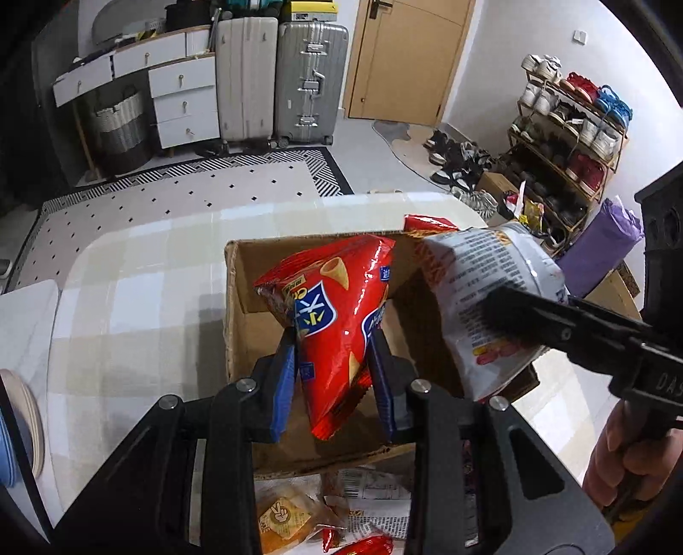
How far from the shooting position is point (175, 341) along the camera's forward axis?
0.26 m

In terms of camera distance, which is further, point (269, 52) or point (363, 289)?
point (269, 52)

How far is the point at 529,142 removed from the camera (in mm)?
1384

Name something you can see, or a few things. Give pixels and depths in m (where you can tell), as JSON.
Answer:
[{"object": "table", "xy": [127, 308], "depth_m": 0.266}, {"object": "open cardboard box", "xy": [239, 308]}, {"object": "red snack bag", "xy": [337, 316], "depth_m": 0.108}]

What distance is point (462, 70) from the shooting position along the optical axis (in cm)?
208.7

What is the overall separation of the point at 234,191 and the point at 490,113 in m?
2.48

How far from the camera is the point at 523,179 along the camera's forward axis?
4.860ft

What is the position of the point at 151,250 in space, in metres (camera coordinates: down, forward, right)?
(-0.025, 0.334, -0.289)

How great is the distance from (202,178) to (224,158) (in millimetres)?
269

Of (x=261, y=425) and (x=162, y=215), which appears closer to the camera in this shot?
(x=261, y=425)

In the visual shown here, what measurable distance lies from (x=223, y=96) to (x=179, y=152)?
23.32 inches

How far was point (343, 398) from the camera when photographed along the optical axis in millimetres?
96

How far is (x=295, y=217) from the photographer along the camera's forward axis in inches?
15.57

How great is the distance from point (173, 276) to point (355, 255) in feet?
0.99

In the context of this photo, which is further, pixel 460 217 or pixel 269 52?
pixel 269 52

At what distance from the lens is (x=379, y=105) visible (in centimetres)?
231.0

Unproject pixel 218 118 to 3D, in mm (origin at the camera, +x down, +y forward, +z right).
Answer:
(-1019, 1452, -805)

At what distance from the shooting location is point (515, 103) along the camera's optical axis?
1.61 meters
